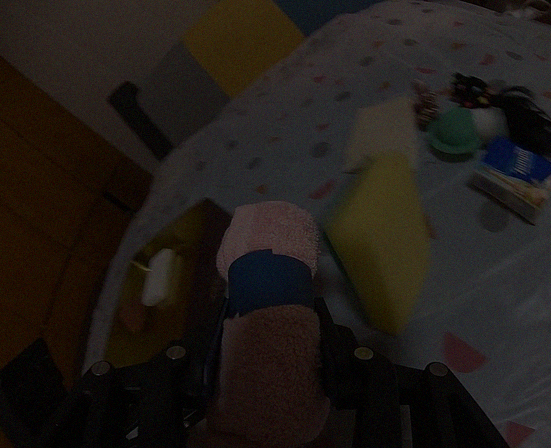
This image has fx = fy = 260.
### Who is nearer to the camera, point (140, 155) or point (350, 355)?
Point (350, 355).

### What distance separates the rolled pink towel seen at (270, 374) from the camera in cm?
7.1 cm.

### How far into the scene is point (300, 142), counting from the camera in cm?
38.8 cm.

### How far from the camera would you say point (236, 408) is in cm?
6.5 cm.

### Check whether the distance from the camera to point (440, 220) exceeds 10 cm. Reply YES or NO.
YES.

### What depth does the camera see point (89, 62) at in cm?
92.0 cm.

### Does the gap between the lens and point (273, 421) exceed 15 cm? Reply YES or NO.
NO.

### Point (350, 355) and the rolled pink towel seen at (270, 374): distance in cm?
2.6 cm.

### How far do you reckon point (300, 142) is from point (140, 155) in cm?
144.0 cm.

